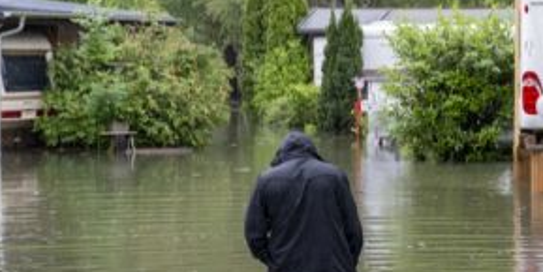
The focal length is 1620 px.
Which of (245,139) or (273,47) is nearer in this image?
(245,139)

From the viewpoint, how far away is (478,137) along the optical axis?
25838 mm

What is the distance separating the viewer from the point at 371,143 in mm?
33009

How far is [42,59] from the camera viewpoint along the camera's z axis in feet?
107

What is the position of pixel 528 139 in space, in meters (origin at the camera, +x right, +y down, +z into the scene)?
(3.20, 0.05, 20.21)

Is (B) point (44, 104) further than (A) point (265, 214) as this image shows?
Yes

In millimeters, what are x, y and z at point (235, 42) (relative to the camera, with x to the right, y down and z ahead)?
(-1350, -3551, 61162)

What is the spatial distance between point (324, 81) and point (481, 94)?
1439cm

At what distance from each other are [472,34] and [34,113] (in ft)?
32.4

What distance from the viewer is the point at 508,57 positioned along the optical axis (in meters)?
26.1

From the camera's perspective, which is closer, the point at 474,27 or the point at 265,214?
the point at 265,214

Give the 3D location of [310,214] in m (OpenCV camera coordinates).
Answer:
(0.22, 0.44, 8.94)

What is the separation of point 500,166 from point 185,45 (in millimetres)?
10080

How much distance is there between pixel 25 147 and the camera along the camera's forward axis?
3200 cm

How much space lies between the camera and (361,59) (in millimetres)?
40762

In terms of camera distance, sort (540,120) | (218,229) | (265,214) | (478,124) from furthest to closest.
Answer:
(478,124)
(540,120)
(218,229)
(265,214)

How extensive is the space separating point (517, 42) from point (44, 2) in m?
18.4

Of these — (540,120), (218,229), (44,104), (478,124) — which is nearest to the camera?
(218,229)

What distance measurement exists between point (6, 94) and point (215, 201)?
12.7m

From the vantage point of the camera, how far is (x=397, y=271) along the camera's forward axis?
1301 cm

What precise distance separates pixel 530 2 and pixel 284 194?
11.7 m

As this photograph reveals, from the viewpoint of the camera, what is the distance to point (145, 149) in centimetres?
3113

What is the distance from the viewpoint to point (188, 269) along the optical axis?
1325 cm
